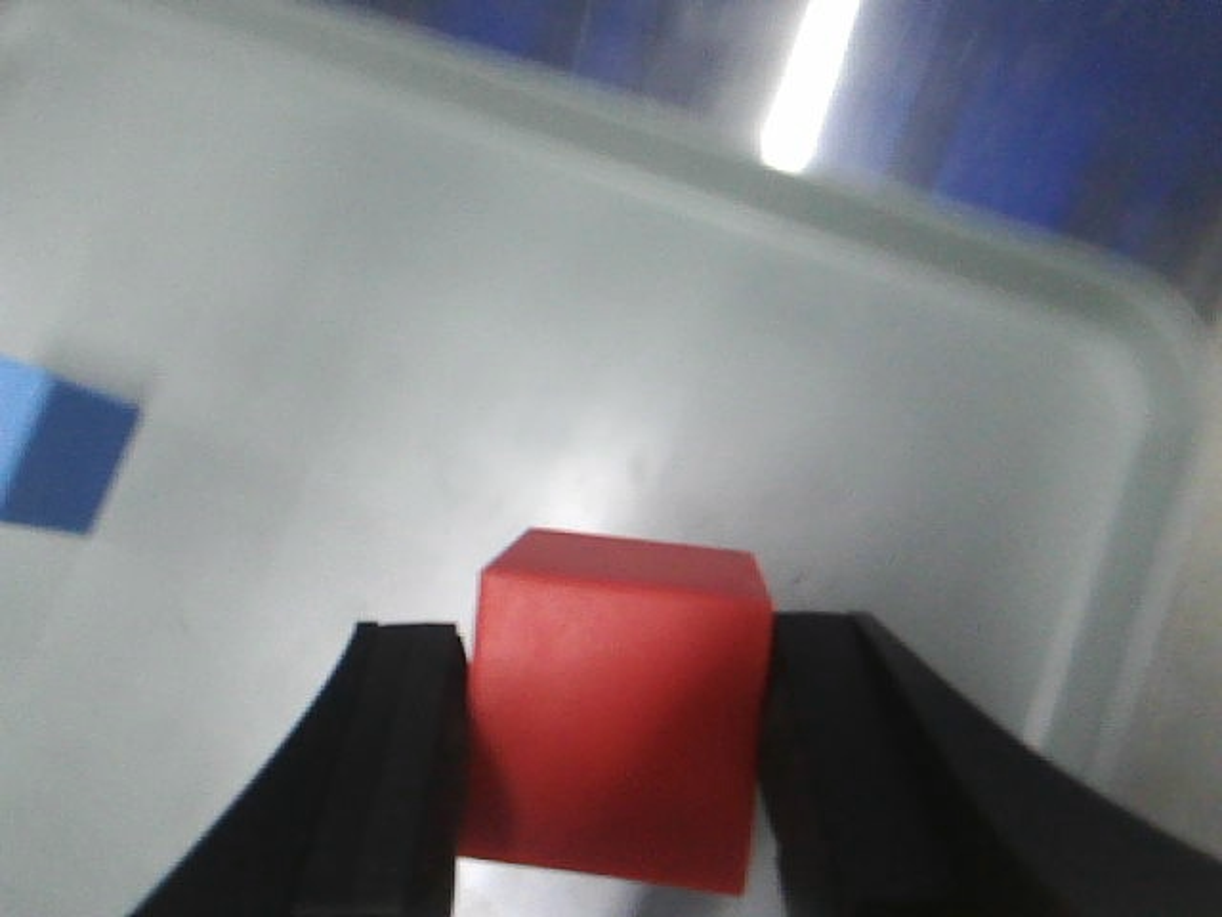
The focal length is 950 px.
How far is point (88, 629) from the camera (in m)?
0.231
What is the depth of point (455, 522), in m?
0.225
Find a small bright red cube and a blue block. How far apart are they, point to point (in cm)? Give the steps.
Small bright red cube: at (621, 663), depth ~ 10.0 cm
Blue block: at (65, 434), depth ~ 21.8 cm
Gap in the image plane ~ 12.8 cm
Depth gap = 21.8 - 10.0 = 11.8 cm
Distance = sqrt(gap in the image plane**2 + depth gap**2) = sqrt(12.8**2 + 11.8**2) = 17.4 cm
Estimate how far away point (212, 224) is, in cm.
24.4
